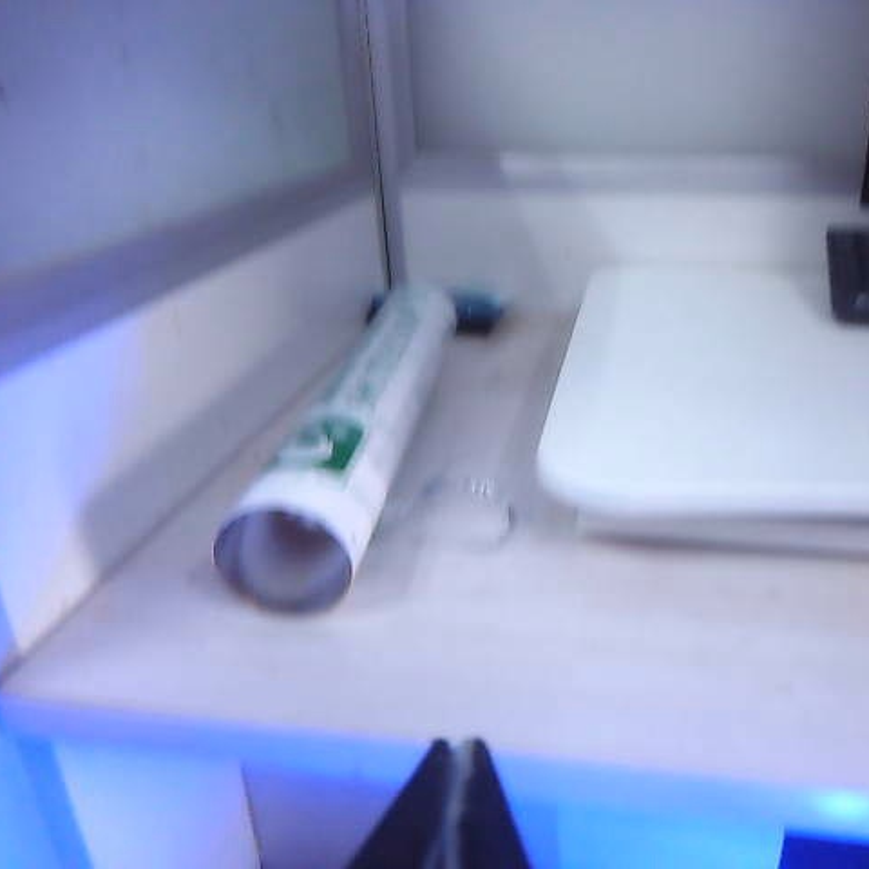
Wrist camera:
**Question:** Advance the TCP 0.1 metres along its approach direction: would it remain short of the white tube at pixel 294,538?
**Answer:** Yes.

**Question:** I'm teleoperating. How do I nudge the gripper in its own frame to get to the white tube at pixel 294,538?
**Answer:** It's 0.122 metres to the left, 0.172 metres down and 0.280 metres forward in the gripper's frame.

